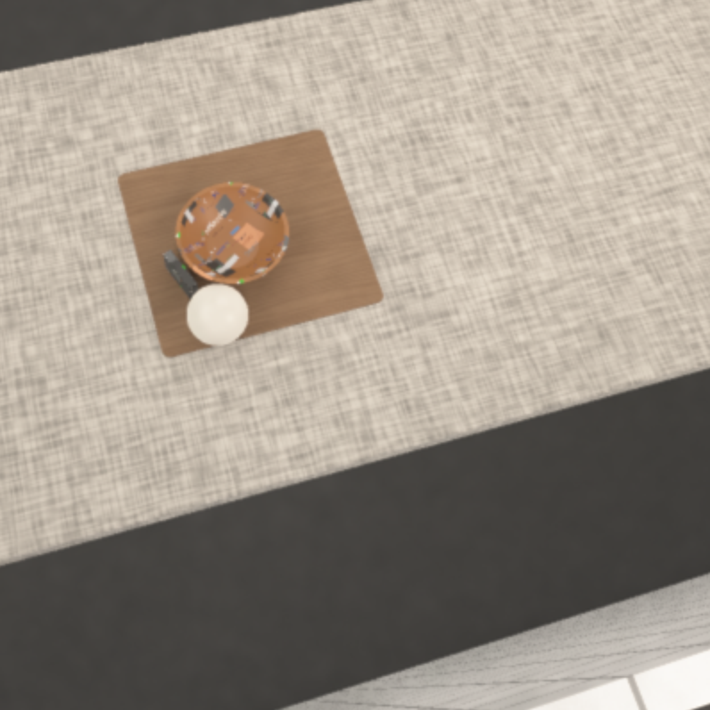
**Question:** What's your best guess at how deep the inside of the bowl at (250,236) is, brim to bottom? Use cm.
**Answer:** 3.1 cm.

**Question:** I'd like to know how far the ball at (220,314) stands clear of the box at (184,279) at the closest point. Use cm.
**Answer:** 0.9 cm.

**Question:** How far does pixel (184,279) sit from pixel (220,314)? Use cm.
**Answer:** 7.3 cm.

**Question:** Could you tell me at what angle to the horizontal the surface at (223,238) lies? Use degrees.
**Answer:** 0°.

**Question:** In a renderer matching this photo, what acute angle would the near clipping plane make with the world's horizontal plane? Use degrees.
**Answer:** 21°.

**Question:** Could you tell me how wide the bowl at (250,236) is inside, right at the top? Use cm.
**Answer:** 11.9 cm.

